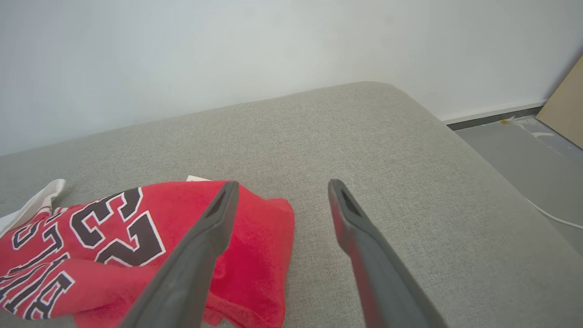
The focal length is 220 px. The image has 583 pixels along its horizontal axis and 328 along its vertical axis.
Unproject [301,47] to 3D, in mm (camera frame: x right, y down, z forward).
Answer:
(20, -320, 527)

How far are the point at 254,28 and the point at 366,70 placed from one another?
310 millimetres

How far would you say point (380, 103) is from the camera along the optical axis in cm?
40.2

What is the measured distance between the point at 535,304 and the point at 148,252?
1.166ft

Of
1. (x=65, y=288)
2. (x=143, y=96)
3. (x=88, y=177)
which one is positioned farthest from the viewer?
(x=143, y=96)

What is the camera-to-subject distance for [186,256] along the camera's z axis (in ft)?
0.228

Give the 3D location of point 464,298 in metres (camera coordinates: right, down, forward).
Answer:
(0.155, 0.106, 0.194)

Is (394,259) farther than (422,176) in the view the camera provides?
No

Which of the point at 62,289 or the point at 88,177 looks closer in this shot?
the point at 62,289

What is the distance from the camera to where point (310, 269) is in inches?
8.41

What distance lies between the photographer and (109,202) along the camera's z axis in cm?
21.5

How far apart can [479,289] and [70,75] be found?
2.602ft

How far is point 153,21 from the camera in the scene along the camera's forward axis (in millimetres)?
436

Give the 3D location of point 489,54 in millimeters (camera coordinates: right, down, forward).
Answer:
(579, -374, 628)

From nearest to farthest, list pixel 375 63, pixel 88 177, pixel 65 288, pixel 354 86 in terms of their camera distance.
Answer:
pixel 65 288, pixel 88 177, pixel 354 86, pixel 375 63

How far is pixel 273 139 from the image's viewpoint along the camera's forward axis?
1.109 ft

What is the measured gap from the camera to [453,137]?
33.9 centimetres

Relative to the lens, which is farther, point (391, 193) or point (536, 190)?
point (536, 190)

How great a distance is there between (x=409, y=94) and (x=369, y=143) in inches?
18.78

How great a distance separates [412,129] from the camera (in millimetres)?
346

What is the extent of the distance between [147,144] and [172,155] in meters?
0.067

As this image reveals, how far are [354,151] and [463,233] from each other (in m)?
0.157

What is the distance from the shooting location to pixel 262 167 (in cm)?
29.8
